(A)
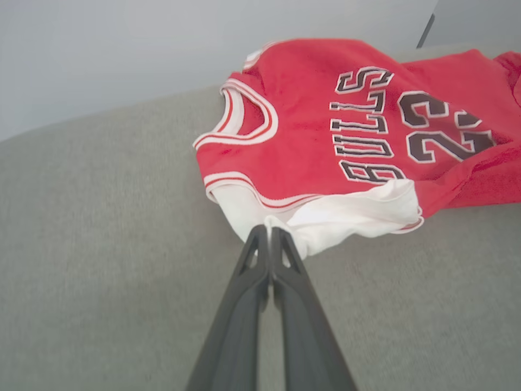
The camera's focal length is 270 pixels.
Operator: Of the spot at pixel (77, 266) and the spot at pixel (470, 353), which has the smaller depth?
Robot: spot at pixel (470, 353)
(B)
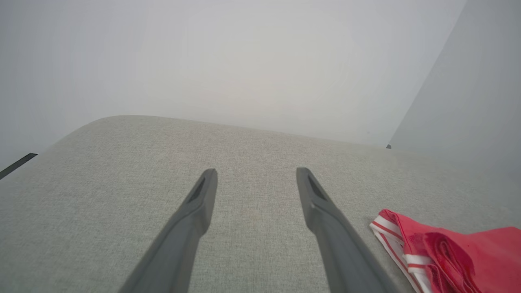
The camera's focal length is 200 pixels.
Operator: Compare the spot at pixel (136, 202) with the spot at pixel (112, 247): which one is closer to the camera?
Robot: spot at pixel (112, 247)
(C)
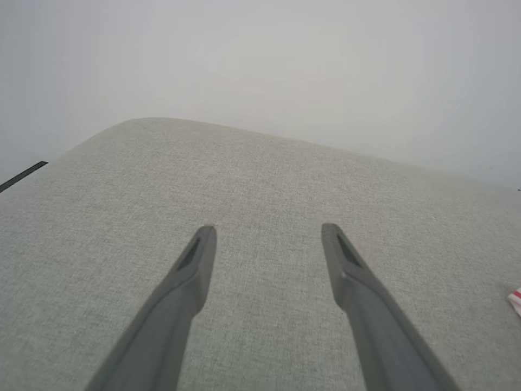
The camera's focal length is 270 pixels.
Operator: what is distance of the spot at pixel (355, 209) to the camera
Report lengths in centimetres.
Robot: 27.1
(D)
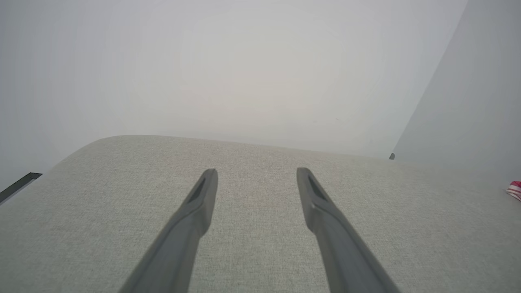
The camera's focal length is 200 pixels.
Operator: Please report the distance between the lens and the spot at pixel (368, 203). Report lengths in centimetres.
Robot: 28.0
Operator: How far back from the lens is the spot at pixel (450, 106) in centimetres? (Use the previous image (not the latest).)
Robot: 50.6
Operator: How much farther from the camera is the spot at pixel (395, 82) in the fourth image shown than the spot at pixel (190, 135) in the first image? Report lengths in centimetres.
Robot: 24.3
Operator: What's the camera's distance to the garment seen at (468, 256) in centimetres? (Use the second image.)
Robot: 16.9
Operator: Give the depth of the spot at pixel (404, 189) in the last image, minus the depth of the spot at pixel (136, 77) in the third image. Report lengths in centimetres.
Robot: -27.6
